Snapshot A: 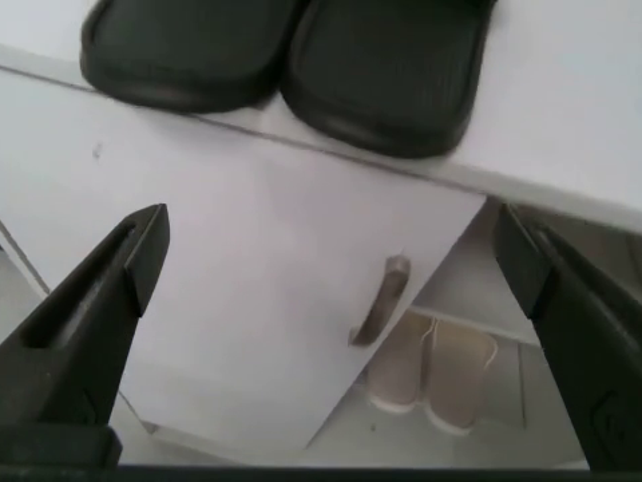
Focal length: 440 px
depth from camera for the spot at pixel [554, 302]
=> roughly 0.100 m
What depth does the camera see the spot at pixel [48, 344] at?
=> roughly 0.078 m
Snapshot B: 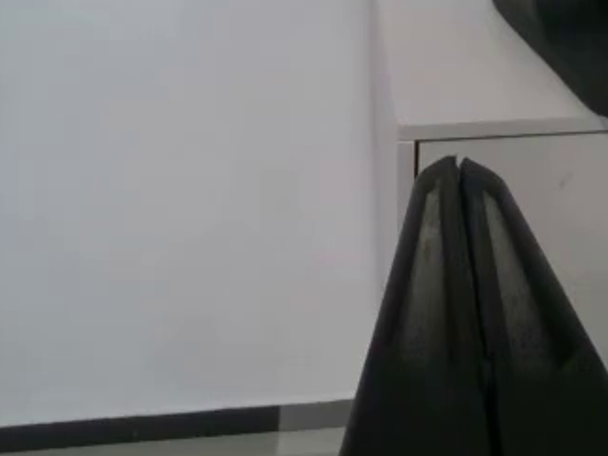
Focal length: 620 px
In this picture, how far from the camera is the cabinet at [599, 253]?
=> roughly 0.330 m
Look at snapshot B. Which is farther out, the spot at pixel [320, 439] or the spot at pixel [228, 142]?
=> the spot at pixel [320, 439]
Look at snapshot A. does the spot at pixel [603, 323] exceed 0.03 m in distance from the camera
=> yes
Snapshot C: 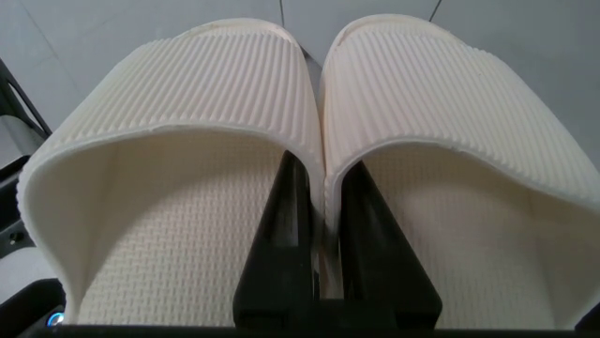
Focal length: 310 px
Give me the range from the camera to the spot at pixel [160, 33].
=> roughly 0.741 m
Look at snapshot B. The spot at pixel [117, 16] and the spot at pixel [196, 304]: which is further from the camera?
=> the spot at pixel [196, 304]
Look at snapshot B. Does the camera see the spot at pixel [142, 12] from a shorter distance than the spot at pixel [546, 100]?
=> no
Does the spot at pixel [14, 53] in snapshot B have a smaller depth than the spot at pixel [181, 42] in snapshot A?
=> no
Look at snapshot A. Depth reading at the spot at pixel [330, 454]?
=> roughly 0.653 m
